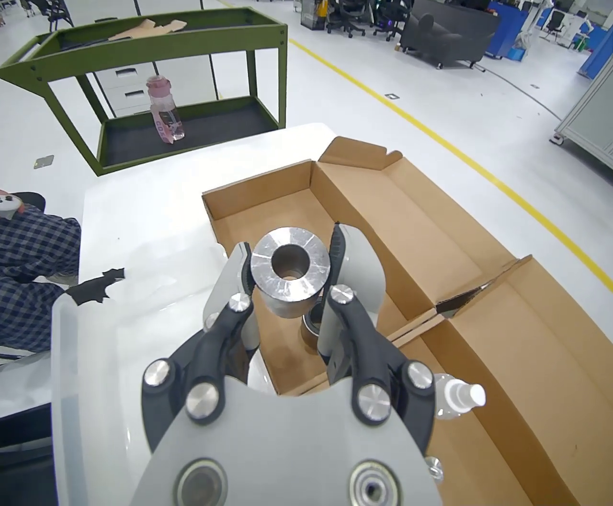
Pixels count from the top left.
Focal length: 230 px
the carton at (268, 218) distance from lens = 16.8 in
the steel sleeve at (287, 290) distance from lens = 4.3 in
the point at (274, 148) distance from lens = 21.7 in
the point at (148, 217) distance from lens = 17.1 in
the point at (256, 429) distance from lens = 2.1 in
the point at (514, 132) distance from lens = 72.4 in
